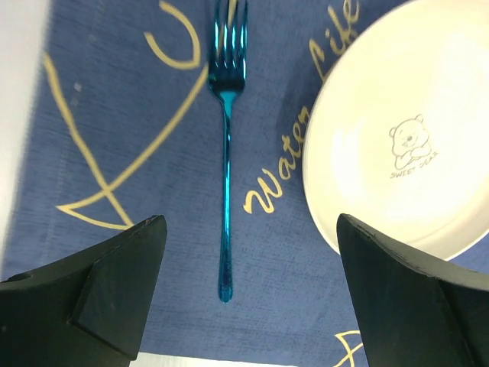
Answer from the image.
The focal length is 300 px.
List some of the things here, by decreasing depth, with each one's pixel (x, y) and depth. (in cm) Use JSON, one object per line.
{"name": "white plate", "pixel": [397, 138], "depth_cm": 22.4}
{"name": "blue placemat", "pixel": [127, 128], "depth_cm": 18.4}
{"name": "teal metal fork", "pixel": [227, 64], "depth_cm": 18.4}

